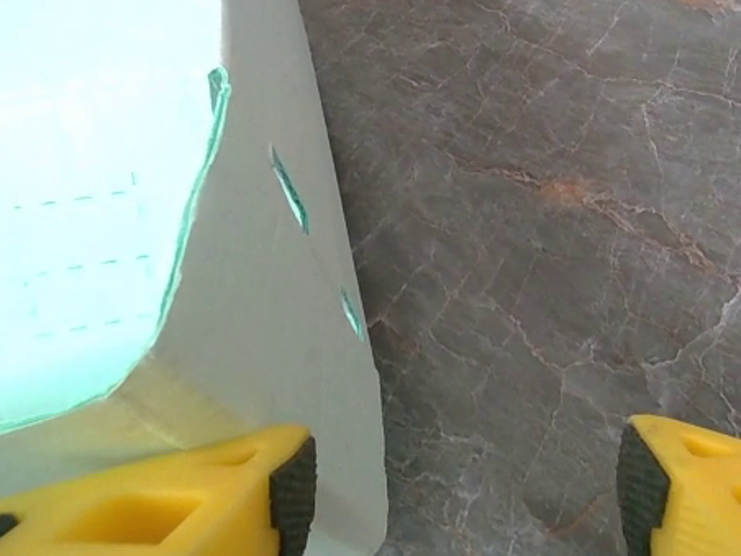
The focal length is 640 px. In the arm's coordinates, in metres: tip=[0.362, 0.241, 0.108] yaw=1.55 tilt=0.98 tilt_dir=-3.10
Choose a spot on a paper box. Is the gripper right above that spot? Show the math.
Paper box: pixel (145, 289)
Spot straight below the gripper: (492, 504)
Gap right in the picture ≈ -0.037 m
Gap up in the picture ≈ 0.015 m
Picture right, in the arm's axes = (cos(yaw), sin(yaw)) = (cos(1.55), sin(1.55)) = (0.021, 1.000)
Picture up, in the arm's axes = (-sin(yaw), cos(yaw)) = (-1.000, 0.021)
Move = gap right × picture right + gap up × picture up = -0.037 × (0.021, 1.000) + 0.015 × (-1.000, 0.021) = (-0.016, -0.037) m
Goal = tip + move = (0.362, 0.241) + (-0.016, -0.037) = (0.346, 0.204) m
Length of the move = √((-0.016)² + (-0.037)²) = 0.040 m
Lined up (within 0.02 m)? 0.040 ≥ 0.02, so no
